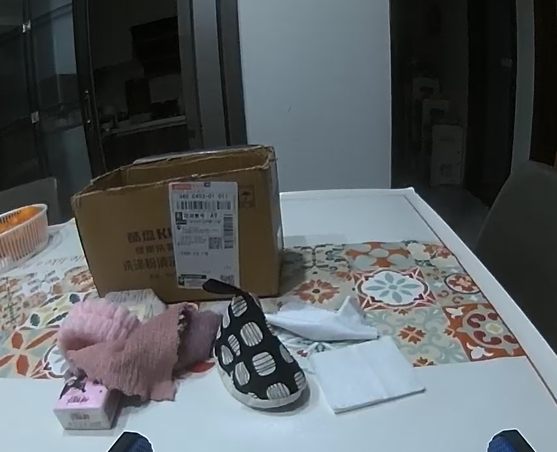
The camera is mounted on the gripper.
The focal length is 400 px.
From the viewpoint of this photo, pixel (433, 90) is 12.3 feet away.
The z-distance from the camera to pixel (418, 98) is 12.4 feet.
The front-to-back separation from pixel (71, 103) back to pixel (493, 111) is 3.7 feet.
